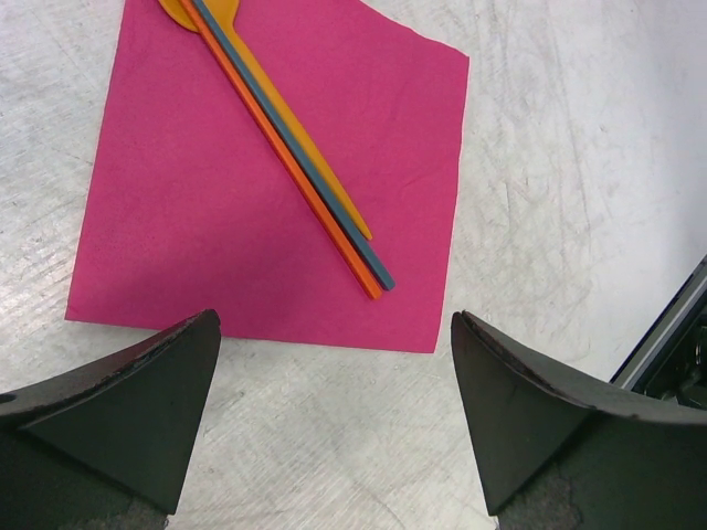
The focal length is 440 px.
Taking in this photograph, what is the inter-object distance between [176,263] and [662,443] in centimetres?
20.2

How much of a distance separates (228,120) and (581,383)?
0.200 m

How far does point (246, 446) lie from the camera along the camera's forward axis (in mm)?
224

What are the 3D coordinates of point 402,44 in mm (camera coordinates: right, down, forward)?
(32, -141, 270)

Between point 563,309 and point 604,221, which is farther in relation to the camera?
point 604,221

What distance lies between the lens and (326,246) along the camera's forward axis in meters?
0.244

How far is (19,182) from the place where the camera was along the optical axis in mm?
183

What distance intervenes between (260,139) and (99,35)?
0.276ft

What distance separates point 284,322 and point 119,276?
83 mm

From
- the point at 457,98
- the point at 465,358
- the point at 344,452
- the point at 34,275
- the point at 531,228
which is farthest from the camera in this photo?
the point at 531,228

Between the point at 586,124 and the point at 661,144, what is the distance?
0.106 m

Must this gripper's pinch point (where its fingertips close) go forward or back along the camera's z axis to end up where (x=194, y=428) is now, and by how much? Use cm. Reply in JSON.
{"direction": "back", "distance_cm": 2.3}

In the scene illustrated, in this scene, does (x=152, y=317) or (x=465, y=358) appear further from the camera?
(x=152, y=317)

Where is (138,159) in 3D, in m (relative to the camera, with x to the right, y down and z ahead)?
(-0.100, -0.052, 0.203)

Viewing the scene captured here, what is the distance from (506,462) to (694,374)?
0.406 meters

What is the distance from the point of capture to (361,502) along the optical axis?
254 mm

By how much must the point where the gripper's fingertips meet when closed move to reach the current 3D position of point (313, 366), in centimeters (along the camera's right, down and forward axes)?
(-1.6, 3.6, 9.2)

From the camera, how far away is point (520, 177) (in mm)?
314

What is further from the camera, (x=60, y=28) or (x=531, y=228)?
(x=531, y=228)

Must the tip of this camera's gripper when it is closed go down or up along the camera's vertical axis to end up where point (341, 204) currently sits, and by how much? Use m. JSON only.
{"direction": "up", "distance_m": 0.054}

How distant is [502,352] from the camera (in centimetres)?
10.4

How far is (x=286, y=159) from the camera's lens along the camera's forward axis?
0.752ft

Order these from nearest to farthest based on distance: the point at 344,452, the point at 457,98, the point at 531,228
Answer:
1. the point at 344,452
2. the point at 457,98
3. the point at 531,228

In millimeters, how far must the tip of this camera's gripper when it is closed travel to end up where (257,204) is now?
103

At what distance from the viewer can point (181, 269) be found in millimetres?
210

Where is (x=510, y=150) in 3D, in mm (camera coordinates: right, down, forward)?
(115, -86, 310)

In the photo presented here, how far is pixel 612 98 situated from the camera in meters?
0.364
